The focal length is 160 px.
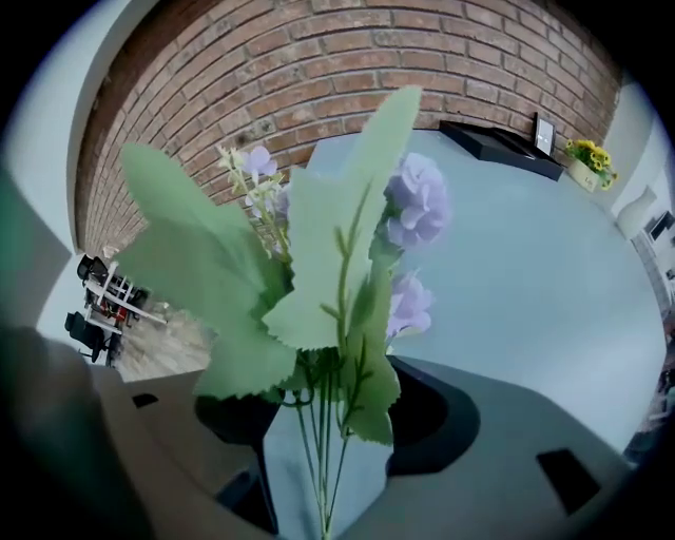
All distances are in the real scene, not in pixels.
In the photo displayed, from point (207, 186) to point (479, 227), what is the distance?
868 millimetres

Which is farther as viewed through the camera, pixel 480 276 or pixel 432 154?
pixel 432 154

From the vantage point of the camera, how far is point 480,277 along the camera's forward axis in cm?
12.5

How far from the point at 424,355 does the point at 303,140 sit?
1.935ft

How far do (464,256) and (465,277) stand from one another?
2.6 centimetres

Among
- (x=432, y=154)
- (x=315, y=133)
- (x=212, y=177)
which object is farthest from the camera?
(x=212, y=177)

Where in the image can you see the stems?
[321, 443]

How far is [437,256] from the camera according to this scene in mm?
147

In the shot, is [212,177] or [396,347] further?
[212,177]

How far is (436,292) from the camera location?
0.130 meters

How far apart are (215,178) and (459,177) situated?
78.2 cm

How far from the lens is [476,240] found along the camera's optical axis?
14.4 cm

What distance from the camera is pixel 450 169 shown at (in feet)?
0.712

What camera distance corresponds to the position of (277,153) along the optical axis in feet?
1.426

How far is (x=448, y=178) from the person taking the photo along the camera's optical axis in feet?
0.670

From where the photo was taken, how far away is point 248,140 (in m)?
0.387

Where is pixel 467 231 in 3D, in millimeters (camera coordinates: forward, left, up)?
(152, -159, 53)

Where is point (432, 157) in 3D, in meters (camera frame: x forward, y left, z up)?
(0.245, -0.199, 0.238)
